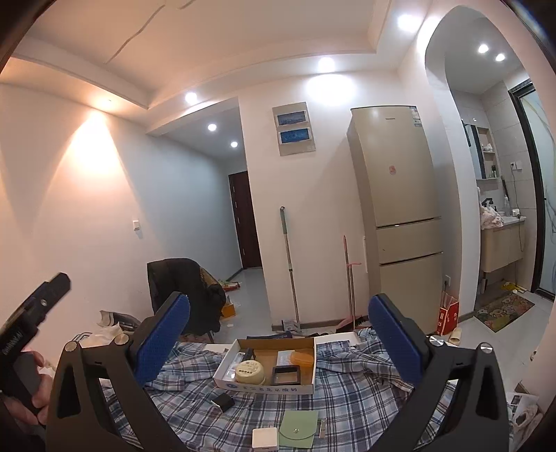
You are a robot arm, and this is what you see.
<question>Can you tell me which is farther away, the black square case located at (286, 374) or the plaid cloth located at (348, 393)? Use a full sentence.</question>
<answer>Looking at the black square case located at (286, 374) and the plaid cloth located at (348, 393), the one further back is the black square case.</answer>
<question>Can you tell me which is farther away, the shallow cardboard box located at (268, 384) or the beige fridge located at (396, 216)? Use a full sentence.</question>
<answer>Looking at the shallow cardboard box located at (268, 384) and the beige fridge located at (396, 216), the one further back is the beige fridge.</answer>
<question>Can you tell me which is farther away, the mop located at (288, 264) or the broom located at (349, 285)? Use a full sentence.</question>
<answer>Looking at the mop located at (288, 264) and the broom located at (349, 285), the one further back is the mop.</answer>
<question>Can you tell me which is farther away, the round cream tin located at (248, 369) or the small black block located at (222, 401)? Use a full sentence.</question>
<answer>Looking at the round cream tin located at (248, 369) and the small black block located at (222, 401), the one further back is the round cream tin.</answer>
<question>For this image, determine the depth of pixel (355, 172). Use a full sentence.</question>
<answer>From the viewpoint of this photo, pixel (355, 172) is 168.7 centimetres away.</answer>
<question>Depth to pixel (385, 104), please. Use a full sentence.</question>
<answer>The camera is separated from pixel (385, 104) by 157.8 centimetres.</answer>
